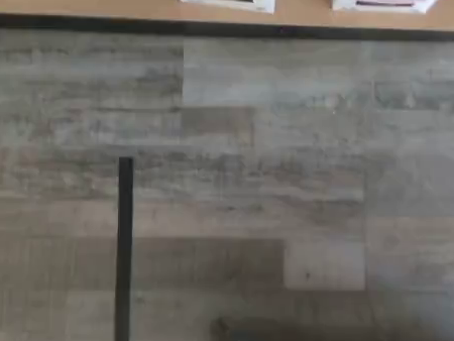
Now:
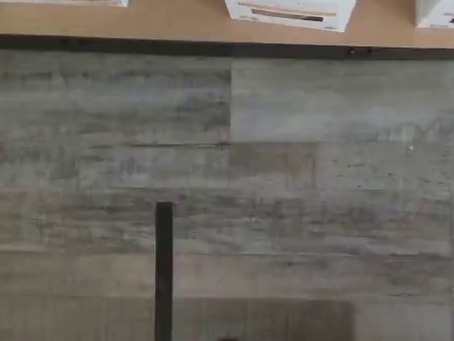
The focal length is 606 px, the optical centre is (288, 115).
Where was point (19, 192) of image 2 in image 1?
[2, 148]
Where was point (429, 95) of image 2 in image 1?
[348, 69]
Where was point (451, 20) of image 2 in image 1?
[356, 2]
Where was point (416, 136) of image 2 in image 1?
[337, 103]
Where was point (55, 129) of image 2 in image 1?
[34, 96]
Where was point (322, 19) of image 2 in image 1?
[252, 0]
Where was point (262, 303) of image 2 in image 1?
[207, 240]
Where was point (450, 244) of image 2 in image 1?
[364, 192]
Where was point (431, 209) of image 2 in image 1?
[348, 162]
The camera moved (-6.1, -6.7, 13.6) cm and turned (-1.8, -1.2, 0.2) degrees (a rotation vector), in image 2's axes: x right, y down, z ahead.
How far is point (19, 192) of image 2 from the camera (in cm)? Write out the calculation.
Match in image 1: (2, 148)
Lens distortion: small
Without the rotation = (2, 148) rotated by (1.8, 1.2, -0.2) degrees = (18, 130)
Shift in y = 130 - 192 = -62 px
Pixels from centre = 130 - 115 = 15 px
Depth = (focal length * move down - pixels from centre * move ahead) / shift = (606 * (-6.7) - 15 * 13.6) / (-62) = (-4060.2 - 204) / (-62) = -4264.2 / (-62) = 68.8 cm
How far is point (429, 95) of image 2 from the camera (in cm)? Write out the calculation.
Match in image 1: (348, 69)
Lens distortion: small
Without the rotation = (348, 69) rotated by (1.8, 1.2, -0.2) degrees = (361, 49)
Shift in x = 361 - 429 = -68 px
Pixels from centre = 361 - 288 = 73 px
Depth = (focal length * move right - pixels from centre * move ahead) / shift = (606 * (-6.1) - 73 * 13.6) / (-68) = (-3696.6 - 992.8) / (-68) = -4689.4 / (-68) = 69.0 cm
